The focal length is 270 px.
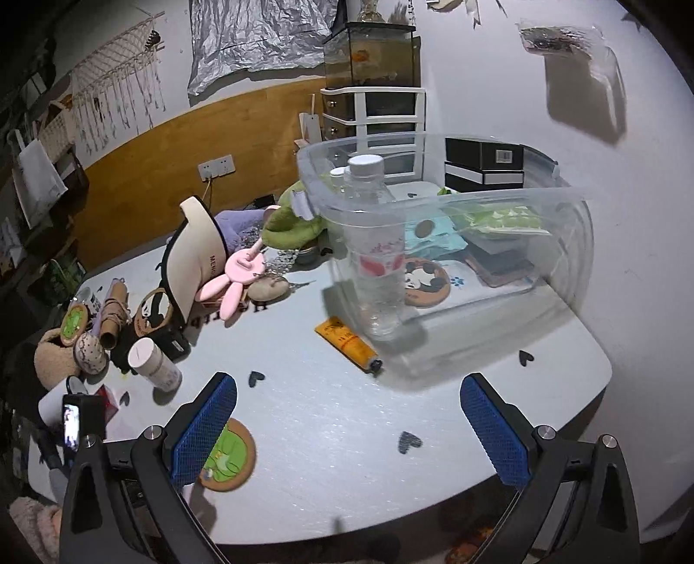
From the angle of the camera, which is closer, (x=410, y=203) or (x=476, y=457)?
(x=410, y=203)

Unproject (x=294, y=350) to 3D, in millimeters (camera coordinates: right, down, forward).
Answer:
(-74, 71, 353)

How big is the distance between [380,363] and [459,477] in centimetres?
16.5

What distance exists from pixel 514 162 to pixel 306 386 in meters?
0.450

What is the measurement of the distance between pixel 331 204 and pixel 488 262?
11.71 inches

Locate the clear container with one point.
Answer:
(512, 203)

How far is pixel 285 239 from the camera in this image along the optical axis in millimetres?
429

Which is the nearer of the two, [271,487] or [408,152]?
[271,487]

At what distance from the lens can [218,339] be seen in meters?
0.374

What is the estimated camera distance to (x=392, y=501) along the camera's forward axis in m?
0.209

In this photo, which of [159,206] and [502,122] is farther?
[159,206]

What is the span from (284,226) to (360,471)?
37.6 cm

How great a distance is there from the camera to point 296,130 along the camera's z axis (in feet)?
3.236

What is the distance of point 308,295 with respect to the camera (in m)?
0.425

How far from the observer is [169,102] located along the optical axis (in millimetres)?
706

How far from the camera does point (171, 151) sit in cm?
85.8

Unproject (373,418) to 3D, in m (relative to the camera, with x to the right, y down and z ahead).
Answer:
(0.027, 0.135, 0.279)

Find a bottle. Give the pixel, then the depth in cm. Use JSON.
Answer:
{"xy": [374, 256], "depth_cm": 25.4}

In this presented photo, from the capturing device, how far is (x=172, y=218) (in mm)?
1060
